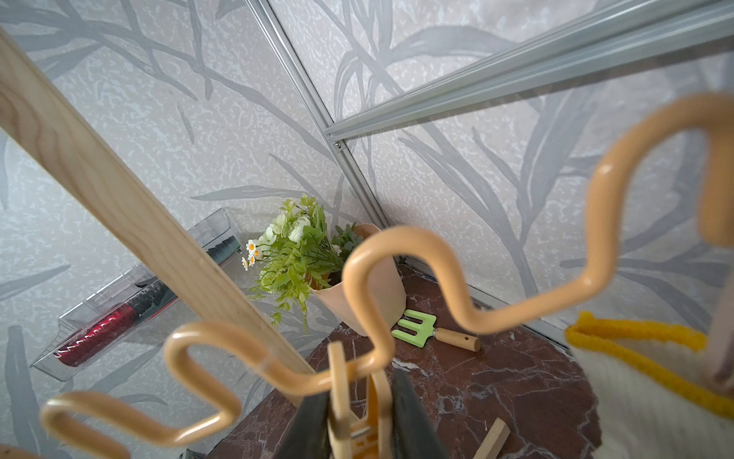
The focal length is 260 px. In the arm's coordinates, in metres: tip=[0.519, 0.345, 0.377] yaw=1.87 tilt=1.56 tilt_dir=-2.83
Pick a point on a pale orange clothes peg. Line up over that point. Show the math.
Pale orange clothes peg: pixel (339, 381)
Spot straight below the gripper: (360, 378)
Error right in the picture ~ 0.002 m
Error up in the picture ~ -0.012 m
Picture right, in the arm's axes = (cos(yaw), sin(yaw)) = (cos(1.87), sin(1.87)) = (-0.295, 0.956)
Picture up, in the arm's axes = (-sin(yaw), cos(yaw)) = (-0.956, -0.295)
Move = error right * picture right + error up * picture up = 0.002 * (-0.295, 0.956) + (-0.012) * (-0.956, -0.295) = (0.011, 0.005) m
Goal = tip + move = (0.519, 0.345) + (0.011, 0.005) = (0.530, 0.350) m
Distance to move = sqrt(0.011**2 + 0.005**2) = 0.012 m
Lined up before the move (within 0.02 m)? 0.012 < 0.02, so yes
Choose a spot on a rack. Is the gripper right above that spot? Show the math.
Rack: pixel (99, 175)
Spot straight below the gripper: (360, 378)
Error right in the picture ~ -0.080 m
Error up in the picture ~ 0.054 m
Picture right, in the arm's axes = (cos(yaw), sin(yaw)) = (cos(1.87), sin(1.87)) = (-0.295, 0.956)
Picture up, in the arm's axes = (-sin(yaw), cos(yaw)) = (-0.956, -0.295)
Move = error right * picture right + error up * picture up = -0.080 * (-0.295, 0.956) + 0.054 * (-0.956, -0.295) = (-0.028, -0.092) m
Goal = tip + move = (0.519, 0.345) + (-0.028, -0.092) = (0.491, 0.253) m
Distance to move = sqrt((-0.028)**2 + (-0.092)**2) = 0.096 m
Lined up (within 0.02 m)? 0.096 >= 0.02, so no
